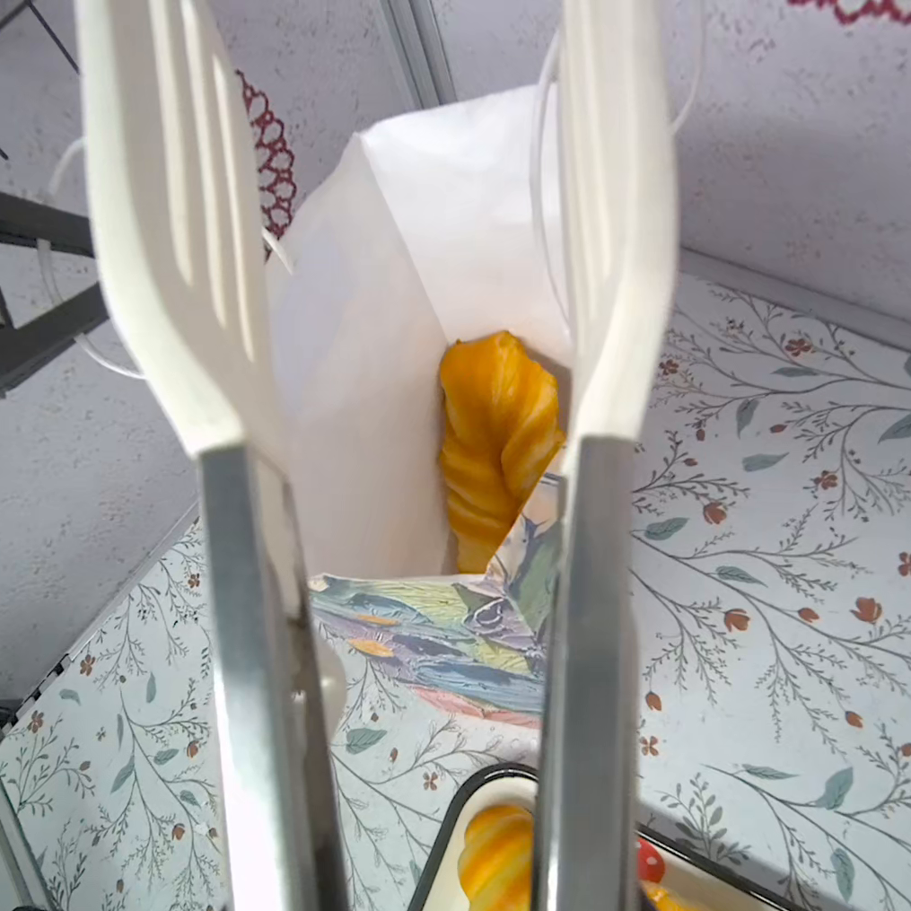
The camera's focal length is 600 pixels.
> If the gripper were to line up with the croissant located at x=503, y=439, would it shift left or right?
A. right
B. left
A
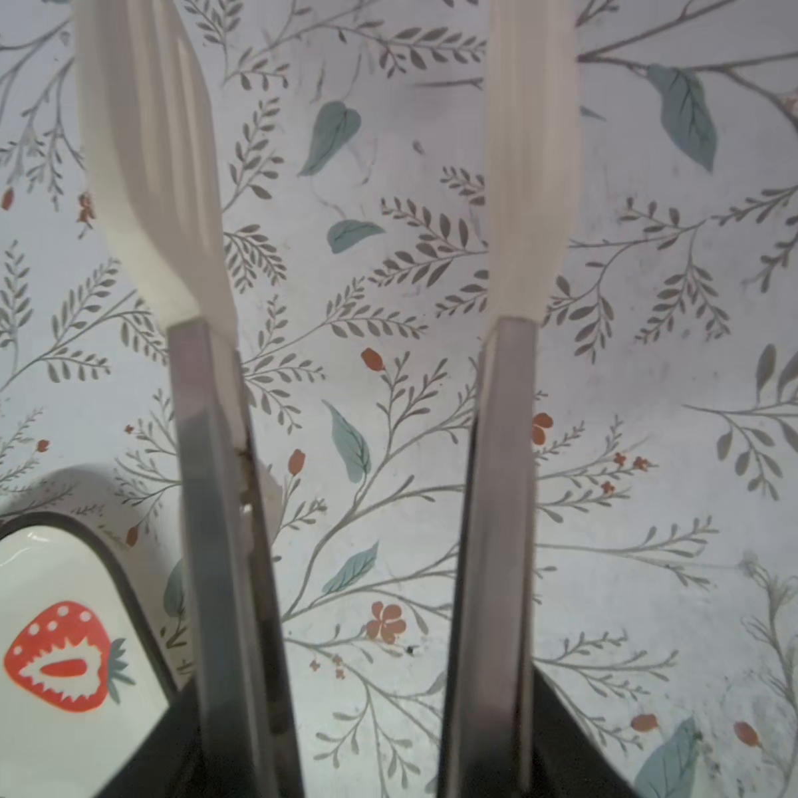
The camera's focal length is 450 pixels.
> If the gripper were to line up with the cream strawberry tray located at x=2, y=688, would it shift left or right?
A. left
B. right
A
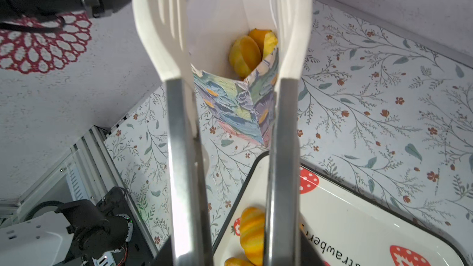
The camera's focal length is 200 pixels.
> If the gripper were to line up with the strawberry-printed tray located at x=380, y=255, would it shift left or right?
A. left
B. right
B
